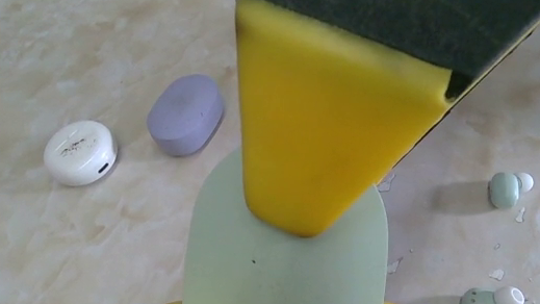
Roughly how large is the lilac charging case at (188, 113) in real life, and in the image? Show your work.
Physical span ≈ 5.7 cm
Endpoints: (158, 144), (216, 86)
Span in pixels = √((216 - 158)² + (144 - 86)²) = 82 px
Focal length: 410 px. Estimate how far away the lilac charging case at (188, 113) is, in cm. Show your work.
Depth = focal length × physical span / span in pixels = 410 × 5.7 / 82 = 28.5 cm
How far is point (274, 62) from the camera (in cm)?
5.3
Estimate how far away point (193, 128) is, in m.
0.267
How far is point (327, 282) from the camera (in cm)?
7.7
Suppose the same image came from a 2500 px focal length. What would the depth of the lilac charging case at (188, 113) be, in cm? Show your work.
Depth = focal length × physical span / span in pixels = 2500 × 5.7 / 82 = 173.8 cm
